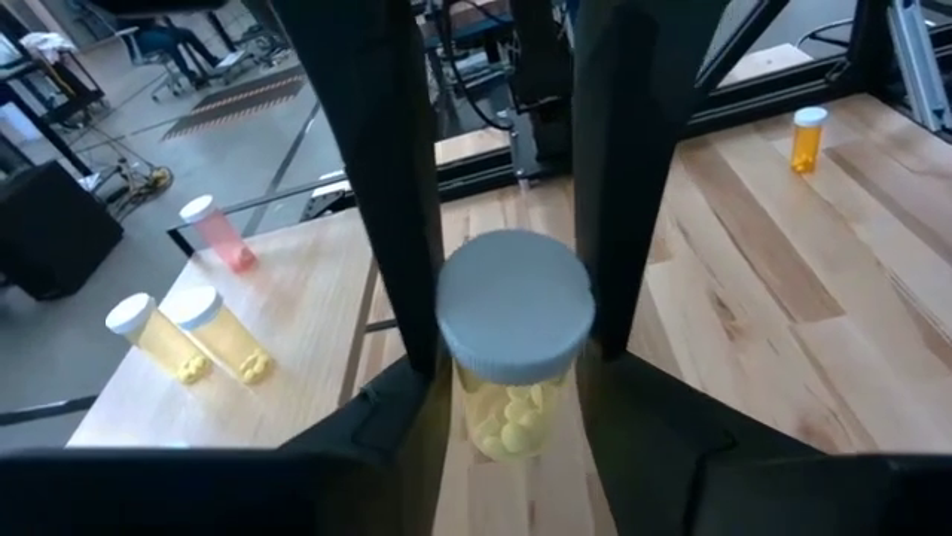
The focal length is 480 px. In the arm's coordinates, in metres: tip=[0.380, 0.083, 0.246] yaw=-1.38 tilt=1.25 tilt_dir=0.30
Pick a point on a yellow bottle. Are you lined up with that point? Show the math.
Yellow bottle: at (512, 350)
Where the gripper would land if lowered vertically: (523, 356)
Gap right in the picture: about 0.003 m
Gap up in the picture: about -0.021 m
Picture right, in the arm's axes = (cos(yaw), sin(yaw)) = (cos(-1.38), sin(-1.38)) = (0.190, -0.982)
Picture up, in the arm's axes = (-sin(yaw), cos(yaw)) = (0.982, 0.190)
Move = gap right * picture right + gap up * picture up = 0.003 * (0.190, -0.982) + (-0.021) * (0.982, 0.190) = (-0.020, -0.007) m
New position = tip + move = (0.380, 0.083) + (-0.020, -0.007) = (0.360, 0.076) m
Distance to move = sqrt((-0.020)^2 + (-0.007)^2) = 0.021 m
Lined up (within 0.02 m)? 0.021 >= 0.02, so no
